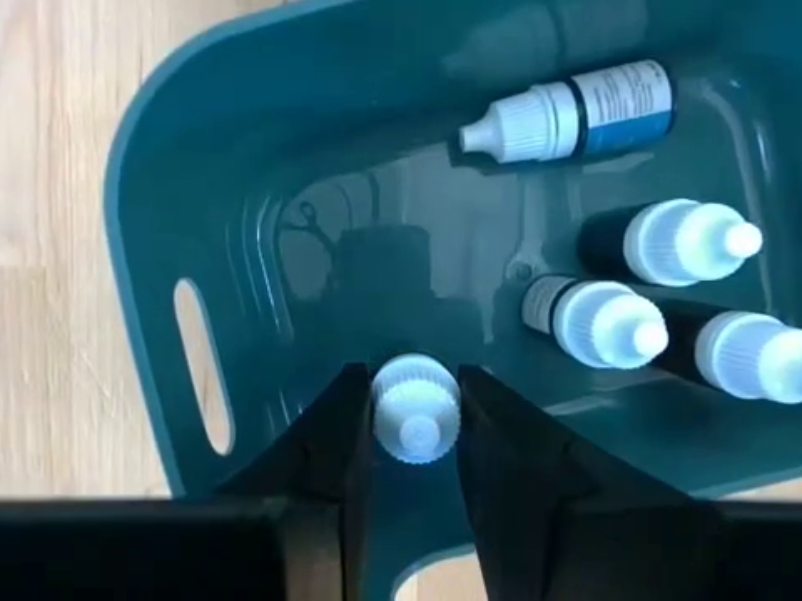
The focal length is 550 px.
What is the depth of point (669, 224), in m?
0.106
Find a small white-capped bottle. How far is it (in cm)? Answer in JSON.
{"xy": [413, 384], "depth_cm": 9.3}
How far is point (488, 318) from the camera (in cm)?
14.2
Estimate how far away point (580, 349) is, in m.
0.109
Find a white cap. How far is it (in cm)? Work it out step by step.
Location: (692, 241)
Opposite edges: (683, 199), (700, 281)
Apparent span = sqrt((700 - 683)^2 + (281 - 199)^2) = 84 px
Physical span: about 1.7 cm
Depth = focal length * physical span / apparent span = 550 * 1.7 / 84 = 11.1 cm
